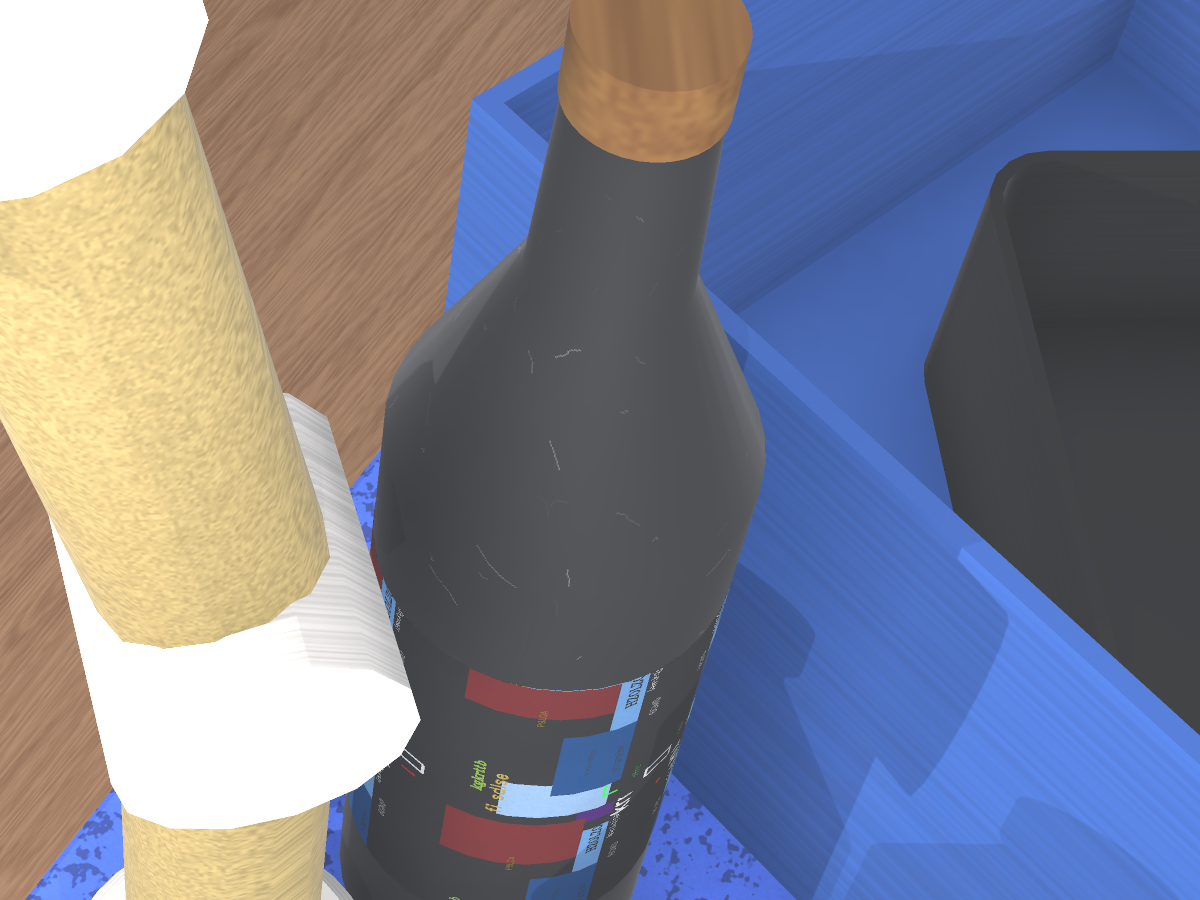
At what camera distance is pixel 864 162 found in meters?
0.77

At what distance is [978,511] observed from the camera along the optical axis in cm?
72.2

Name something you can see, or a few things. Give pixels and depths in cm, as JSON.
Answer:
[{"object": "bottle", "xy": [567, 493], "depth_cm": 48.3}]

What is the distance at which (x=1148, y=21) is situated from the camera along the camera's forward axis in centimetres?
83.6

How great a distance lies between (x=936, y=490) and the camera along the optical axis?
748 millimetres

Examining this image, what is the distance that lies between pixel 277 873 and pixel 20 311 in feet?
0.64

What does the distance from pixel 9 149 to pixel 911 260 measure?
51.0 cm

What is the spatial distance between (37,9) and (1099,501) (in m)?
0.50

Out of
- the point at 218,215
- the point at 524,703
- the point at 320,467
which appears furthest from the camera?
the point at 524,703

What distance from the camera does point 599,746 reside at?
1.796ft

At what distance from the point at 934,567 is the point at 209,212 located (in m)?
0.22

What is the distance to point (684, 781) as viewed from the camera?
2.245 ft

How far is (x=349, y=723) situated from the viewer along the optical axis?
460 mm

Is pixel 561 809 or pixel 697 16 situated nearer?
pixel 697 16

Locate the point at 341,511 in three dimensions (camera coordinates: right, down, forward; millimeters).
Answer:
(-47, 11, 471)

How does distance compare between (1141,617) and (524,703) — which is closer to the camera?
(524,703)

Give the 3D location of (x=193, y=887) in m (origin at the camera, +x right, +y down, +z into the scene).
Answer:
(-0.081, 0.087, 0.522)

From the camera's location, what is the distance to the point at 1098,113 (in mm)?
843
